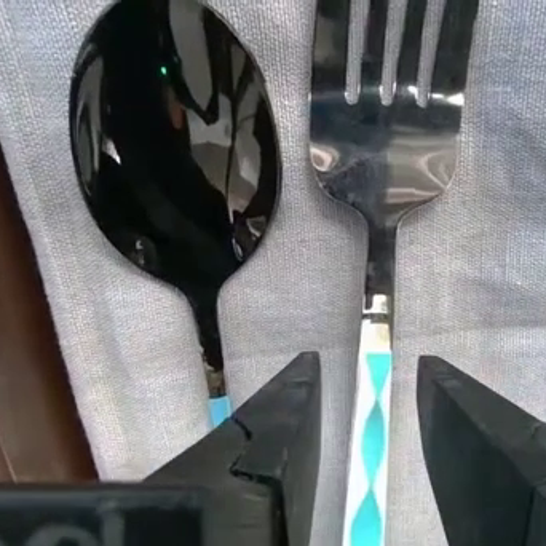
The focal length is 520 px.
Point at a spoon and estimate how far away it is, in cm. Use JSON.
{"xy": [171, 114], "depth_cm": 8.4}
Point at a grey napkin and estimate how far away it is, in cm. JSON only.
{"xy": [511, 248], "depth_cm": 10.6}
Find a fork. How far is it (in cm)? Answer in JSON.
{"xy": [387, 93], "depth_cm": 8.8}
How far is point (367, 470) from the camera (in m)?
0.114
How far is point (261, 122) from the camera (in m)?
0.085
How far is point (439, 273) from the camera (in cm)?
10.7
